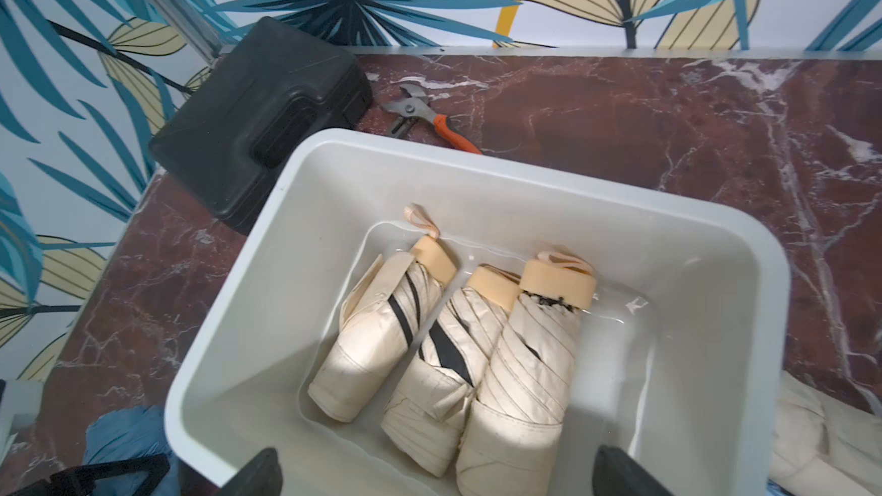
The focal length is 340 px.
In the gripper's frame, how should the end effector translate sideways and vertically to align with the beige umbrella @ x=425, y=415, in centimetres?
left 1.3 centimetres / down 12.9 centimetres
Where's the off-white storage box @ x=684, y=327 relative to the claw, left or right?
right
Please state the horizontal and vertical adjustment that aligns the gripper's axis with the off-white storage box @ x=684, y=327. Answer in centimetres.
right 14.5 centimetres / down 3.1 centimetres
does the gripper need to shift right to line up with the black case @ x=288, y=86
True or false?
false
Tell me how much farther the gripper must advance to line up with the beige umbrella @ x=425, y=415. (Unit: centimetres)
~13.2 centimetres
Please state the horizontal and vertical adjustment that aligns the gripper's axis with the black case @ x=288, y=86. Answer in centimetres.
left 17.9 centimetres / up 9.2 centimetres
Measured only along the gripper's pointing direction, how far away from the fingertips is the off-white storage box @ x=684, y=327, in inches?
~4.2 inches
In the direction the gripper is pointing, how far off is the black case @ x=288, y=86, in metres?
~0.378 metres
